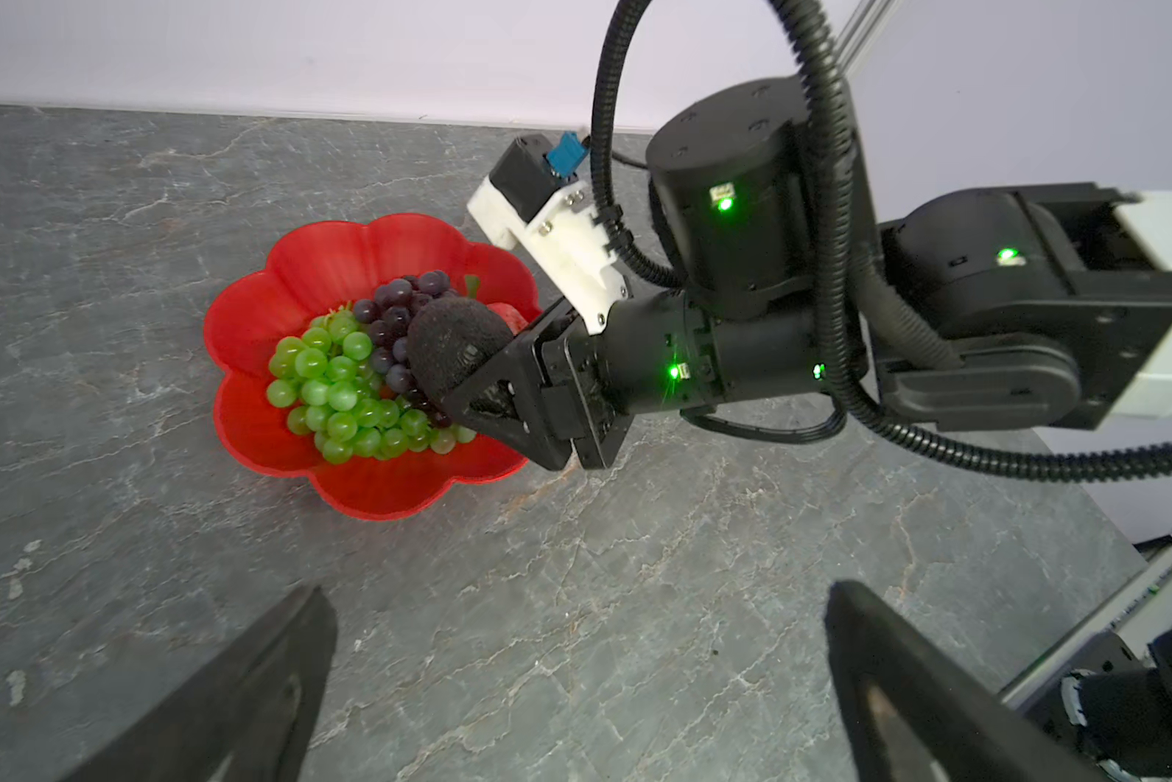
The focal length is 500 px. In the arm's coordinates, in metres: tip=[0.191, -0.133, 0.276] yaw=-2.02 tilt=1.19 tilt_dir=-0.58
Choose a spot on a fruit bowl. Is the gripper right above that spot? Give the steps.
Fruit bowl: pixel (343, 256)
Going straight down, the gripper lands at: (428, 733)
Error right in the image ≈ -0.124 m
Error up in the image ≈ 0.303 m
Image right, in the arm's axes = (cos(yaw), sin(yaw)) = (cos(-2.02), sin(-2.02)) = (-0.434, -0.901)
Image up, in the arm's axes = (-sin(yaw), cos(yaw)) = (0.901, -0.434)
Move = error right × image right + error up × image up = -0.124 × (-0.434, -0.901) + 0.303 × (0.901, -0.434) = (0.327, -0.020) m
Target = tip + move = (0.191, -0.133) + (0.327, -0.020) = (0.518, -0.153) m
Length of the move = √(0.327² + (-0.020)²) = 0.328 m
Lined up (within 0.02 m)? 0.328 ≥ 0.02, so no
